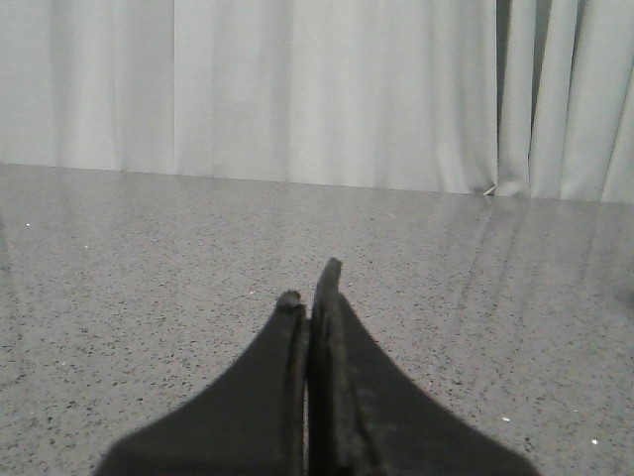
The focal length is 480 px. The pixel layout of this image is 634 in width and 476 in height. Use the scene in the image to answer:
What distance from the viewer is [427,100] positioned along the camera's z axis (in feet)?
2.48

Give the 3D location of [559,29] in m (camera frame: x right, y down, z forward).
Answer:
(0.354, -0.274, 0.719)

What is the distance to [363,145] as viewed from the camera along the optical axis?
2.554 feet

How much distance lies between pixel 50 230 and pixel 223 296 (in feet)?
0.79

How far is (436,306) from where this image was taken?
393 millimetres

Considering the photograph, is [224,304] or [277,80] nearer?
[224,304]

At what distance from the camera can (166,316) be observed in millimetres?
349

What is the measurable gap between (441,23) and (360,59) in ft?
0.42

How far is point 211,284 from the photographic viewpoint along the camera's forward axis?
0.41 metres

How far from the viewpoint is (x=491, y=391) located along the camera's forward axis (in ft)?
0.95

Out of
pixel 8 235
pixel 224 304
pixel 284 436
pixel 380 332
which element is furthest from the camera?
pixel 8 235

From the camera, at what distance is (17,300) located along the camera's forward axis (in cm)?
35.9

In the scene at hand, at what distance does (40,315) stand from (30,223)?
0.23 meters

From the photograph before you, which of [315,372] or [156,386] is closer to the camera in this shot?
[315,372]

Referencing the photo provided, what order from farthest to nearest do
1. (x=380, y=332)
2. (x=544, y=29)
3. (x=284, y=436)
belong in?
(x=544, y=29) > (x=380, y=332) > (x=284, y=436)

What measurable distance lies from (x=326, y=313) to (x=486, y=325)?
0.30 m

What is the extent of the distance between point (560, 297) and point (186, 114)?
1.893 ft

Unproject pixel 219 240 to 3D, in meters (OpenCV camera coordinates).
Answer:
(-0.104, 0.026, 0.512)

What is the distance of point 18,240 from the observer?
47.4 cm

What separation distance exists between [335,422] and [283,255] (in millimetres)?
409

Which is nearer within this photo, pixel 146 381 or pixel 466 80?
pixel 146 381

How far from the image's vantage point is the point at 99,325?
33.2 centimetres

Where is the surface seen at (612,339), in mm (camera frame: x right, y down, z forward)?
(217, 91, 360)
